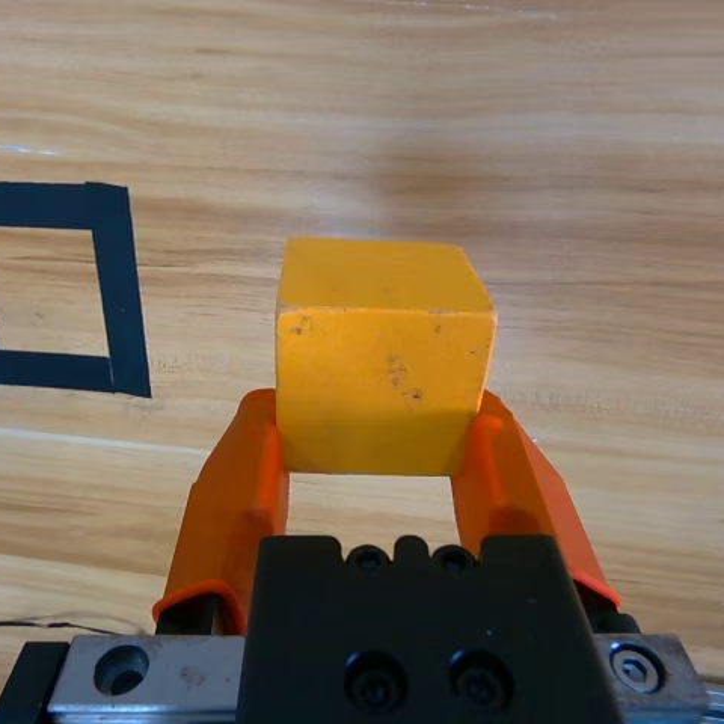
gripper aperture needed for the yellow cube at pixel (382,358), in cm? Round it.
~4 cm

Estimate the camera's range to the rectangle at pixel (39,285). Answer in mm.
~280 mm

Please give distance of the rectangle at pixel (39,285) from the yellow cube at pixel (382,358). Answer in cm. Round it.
~22 cm

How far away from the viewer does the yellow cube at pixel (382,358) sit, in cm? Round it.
~12 cm

